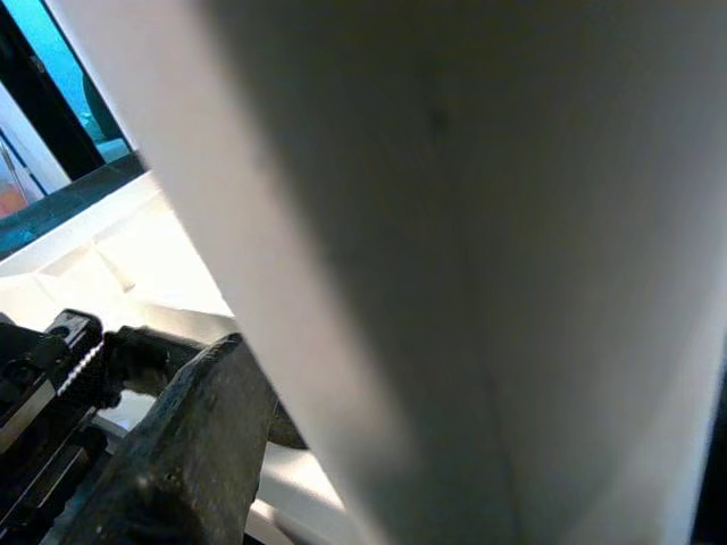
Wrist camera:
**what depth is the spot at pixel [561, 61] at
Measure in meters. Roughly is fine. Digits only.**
0.05

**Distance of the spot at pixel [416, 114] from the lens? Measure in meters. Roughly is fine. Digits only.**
0.05

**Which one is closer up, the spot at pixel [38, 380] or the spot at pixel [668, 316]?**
spot at pixel [668, 316]

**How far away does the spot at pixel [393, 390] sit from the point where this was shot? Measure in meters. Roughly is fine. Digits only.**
0.06

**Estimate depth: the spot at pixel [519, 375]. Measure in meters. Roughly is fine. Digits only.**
0.06

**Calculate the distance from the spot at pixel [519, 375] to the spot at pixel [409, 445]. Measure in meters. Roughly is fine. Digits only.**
0.02

